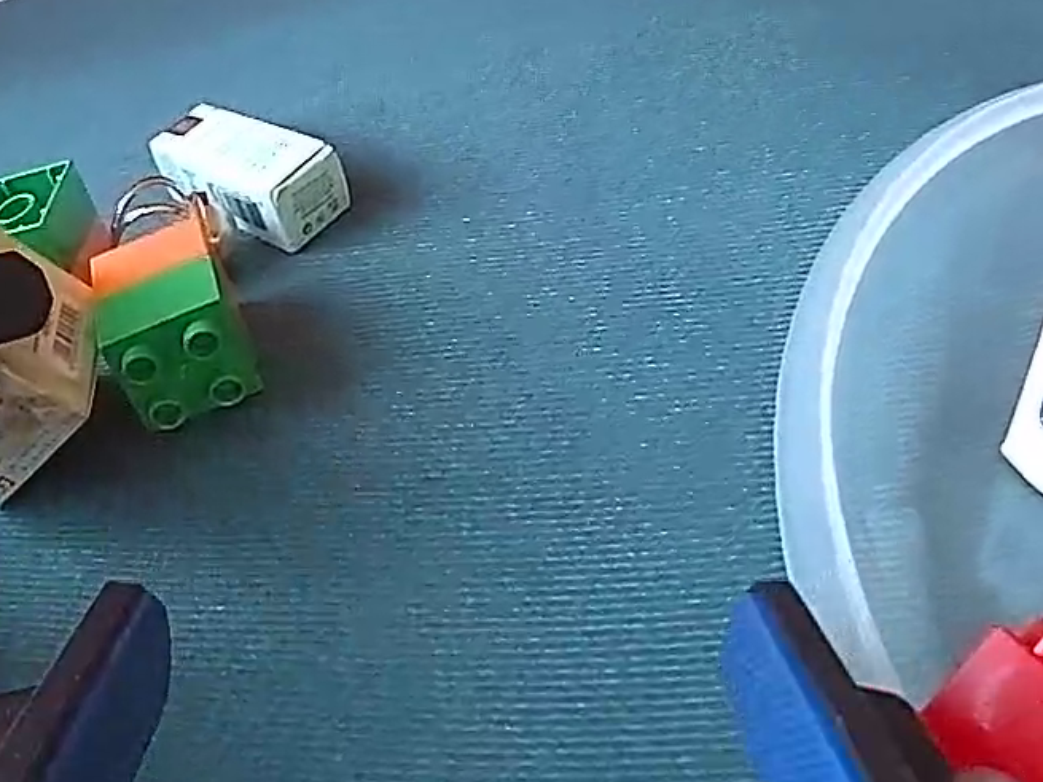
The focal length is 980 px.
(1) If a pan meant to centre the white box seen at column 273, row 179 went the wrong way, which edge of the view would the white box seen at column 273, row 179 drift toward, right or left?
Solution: Left
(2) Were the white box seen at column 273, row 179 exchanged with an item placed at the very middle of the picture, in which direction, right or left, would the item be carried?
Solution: Left
